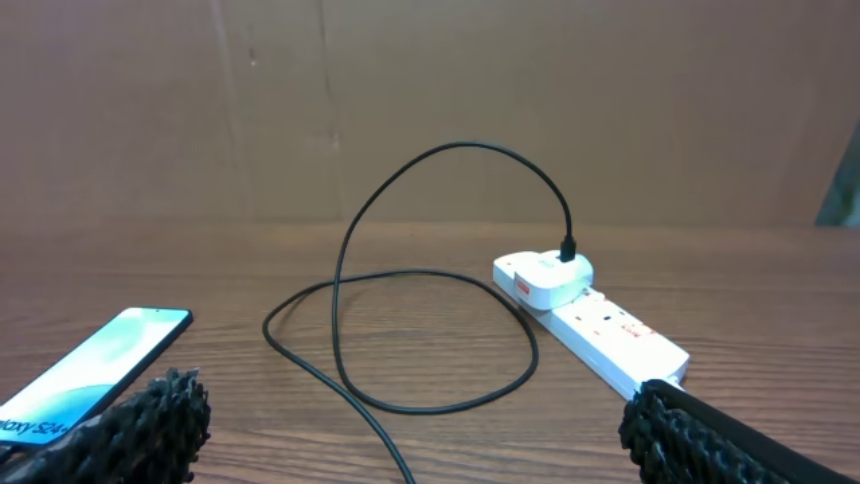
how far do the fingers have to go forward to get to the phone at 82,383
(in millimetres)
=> approximately 191 millimetres
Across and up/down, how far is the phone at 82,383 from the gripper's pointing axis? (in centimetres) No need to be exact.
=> 27 centimetres to the left, 18 centimetres down
